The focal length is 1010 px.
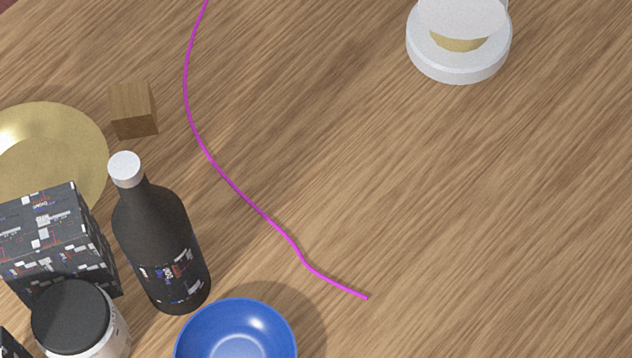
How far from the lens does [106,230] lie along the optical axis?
122.7 centimetres

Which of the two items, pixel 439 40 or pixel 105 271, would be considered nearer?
pixel 105 271

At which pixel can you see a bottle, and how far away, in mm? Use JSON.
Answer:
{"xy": [157, 239], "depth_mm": 999}

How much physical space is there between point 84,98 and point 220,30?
20.1cm

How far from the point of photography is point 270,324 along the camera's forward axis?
1.146m

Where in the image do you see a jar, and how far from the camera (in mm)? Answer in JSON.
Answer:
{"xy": [79, 322], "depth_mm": 1060}

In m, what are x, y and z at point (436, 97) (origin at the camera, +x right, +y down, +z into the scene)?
(0.154, -0.104, 1.290)

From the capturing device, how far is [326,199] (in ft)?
4.041

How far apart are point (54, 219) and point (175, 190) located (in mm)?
229

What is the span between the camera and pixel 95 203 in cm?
124.4

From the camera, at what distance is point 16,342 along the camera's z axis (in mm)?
1025

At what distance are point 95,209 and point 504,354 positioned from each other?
518mm

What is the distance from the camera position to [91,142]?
4.158 feet

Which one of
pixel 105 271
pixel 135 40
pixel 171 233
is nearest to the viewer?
pixel 171 233

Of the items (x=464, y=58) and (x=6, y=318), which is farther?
(x=464, y=58)

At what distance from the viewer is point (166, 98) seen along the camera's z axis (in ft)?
4.296

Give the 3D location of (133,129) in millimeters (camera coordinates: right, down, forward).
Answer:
(-229, -62, 1264)

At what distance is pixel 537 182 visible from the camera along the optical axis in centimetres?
122.8

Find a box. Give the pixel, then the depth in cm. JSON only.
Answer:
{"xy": [54, 244], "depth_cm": 102.8}

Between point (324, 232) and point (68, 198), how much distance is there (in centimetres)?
31.5
